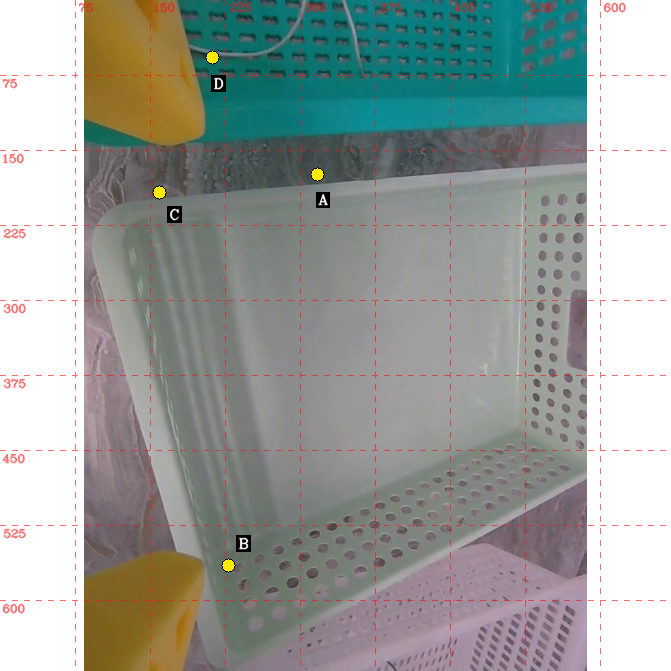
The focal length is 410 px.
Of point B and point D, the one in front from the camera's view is point D.
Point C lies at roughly 23.4 centimetres from the camera.
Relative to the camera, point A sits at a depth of 27.1 centimetres.
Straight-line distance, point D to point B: 32.5 centimetres.
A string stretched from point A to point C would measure 9.9 centimetres.
